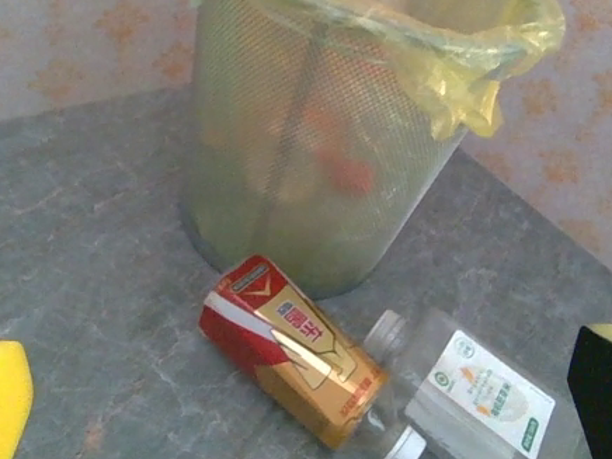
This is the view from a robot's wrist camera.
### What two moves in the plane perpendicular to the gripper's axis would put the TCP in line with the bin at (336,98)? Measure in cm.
Right by 2.3 centimetres, down by 4.8 centimetres

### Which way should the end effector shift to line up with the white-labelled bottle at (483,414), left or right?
Right

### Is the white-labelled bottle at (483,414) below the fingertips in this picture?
Yes

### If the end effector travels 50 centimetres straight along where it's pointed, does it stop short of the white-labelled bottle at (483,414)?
No

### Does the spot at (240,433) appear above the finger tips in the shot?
No

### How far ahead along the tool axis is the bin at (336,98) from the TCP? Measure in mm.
253 millimetres

